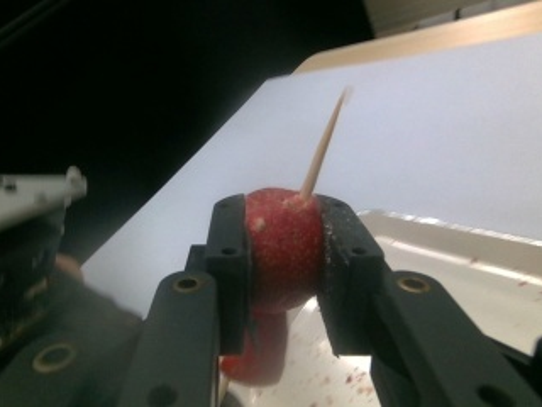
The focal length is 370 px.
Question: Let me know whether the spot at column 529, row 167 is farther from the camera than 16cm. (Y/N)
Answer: Y

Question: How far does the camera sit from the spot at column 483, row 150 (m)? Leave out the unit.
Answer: 0.257

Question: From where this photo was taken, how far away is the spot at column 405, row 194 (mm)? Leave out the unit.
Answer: 265

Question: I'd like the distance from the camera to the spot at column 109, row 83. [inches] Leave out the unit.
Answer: 38.5

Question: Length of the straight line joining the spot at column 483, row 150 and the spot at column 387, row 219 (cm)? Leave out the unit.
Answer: 8.8

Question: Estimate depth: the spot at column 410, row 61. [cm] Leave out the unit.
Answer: 39.4

